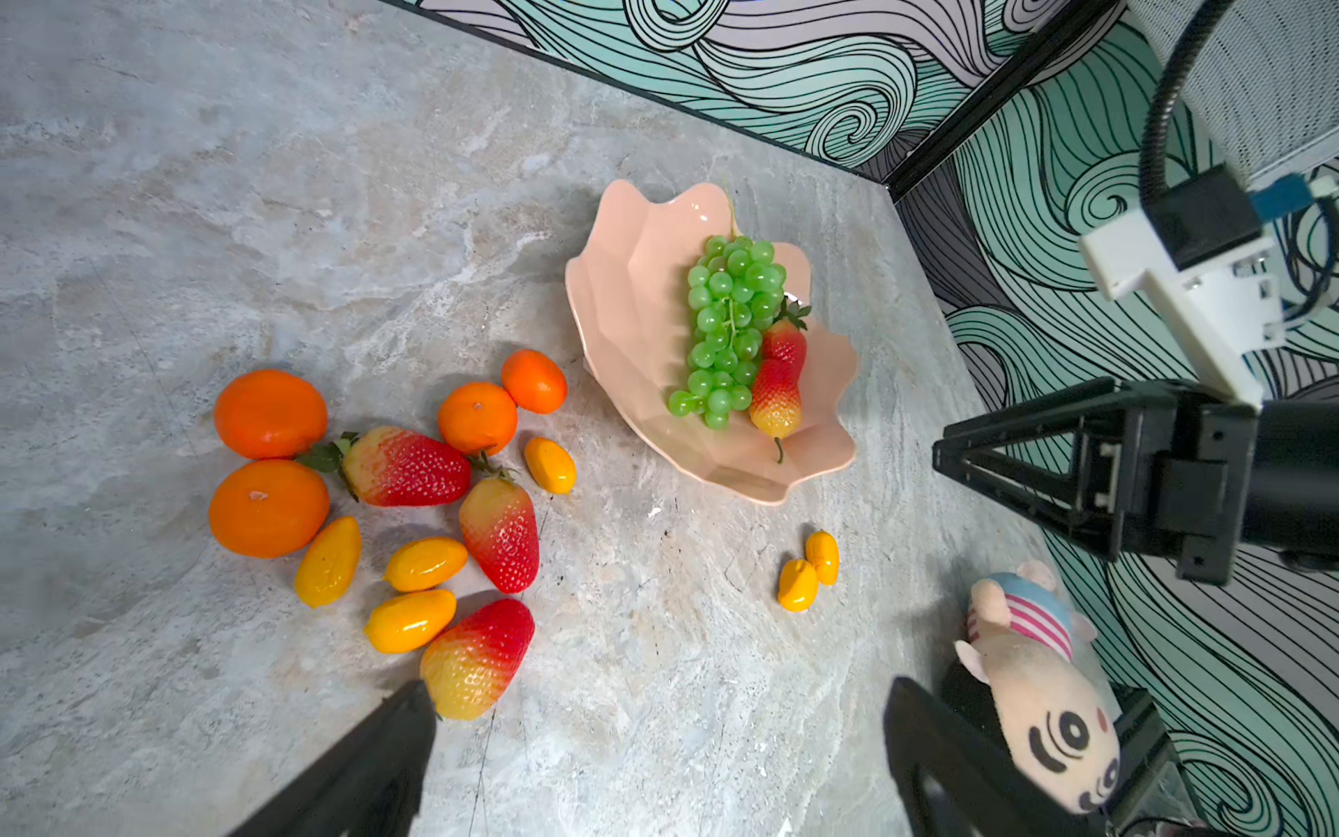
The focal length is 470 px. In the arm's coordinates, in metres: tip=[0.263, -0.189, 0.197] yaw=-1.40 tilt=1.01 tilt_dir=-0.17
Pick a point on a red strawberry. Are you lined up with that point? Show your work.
Red strawberry: pixel (471, 658)
Where the gripper would land if lowered straight down: (496, 690)
Error right in the picture ~ -0.013 m
Error up in the picture ~ 0.012 m
Picture right, in the arm's axes = (cos(yaw), sin(yaw)) = (cos(-1.40), sin(-1.40)) = (0.170, -0.985)
Picture up, in the arm's axes = (-sin(yaw), cos(yaw)) = (0.985, 0.170)
Move = error right * picture right + error up * picture up = -0.013 * (0.170, -0.985) + 0.012 * (0.985, 0.170) = (0.010, 0.015) m
Target = tip + move = (0.263, -0.189) + (0.010, 0.015) = (0.273, -0.174) m
Distance to move = sqrt(0.010**2 + 0.015**2) = 0.018 m
Lined up (within 0.02 m)? 0.018 < 0.02, so yes
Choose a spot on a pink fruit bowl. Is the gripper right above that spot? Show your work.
Pink fruit bowl: pixel (644, 245)
Where the gripper would land if lowered straight down: (496, 690)
Error right in the picture ~ 0.072 m
Error up in the picture ~ 0.292 m
Picture right, in the arm's axes = (cos(yaw), sin(yaw)) = (cos(-1.40), sin(-1.40)) = (0.170, -0.985)
Picture up, in the arm's axes = (-sin(yaw), cos(yaw)) = (0.985, 0.170)
Move = error right * picture right + error up * picture up = 0.072 * (0.170, -0.985) + 0.292 * (0.985, 0.170) = (0.300, -0.021) m
Target = tip + move = (0.263, -0.189) + (0.300, -0.021) = (0.563, -0.210) m
Distance to move = sqrt(0.300**2 + (-0.021)**2) = 0.301 m
Lined up (within 0.02 m)? 0.301 >= 0.02, so no
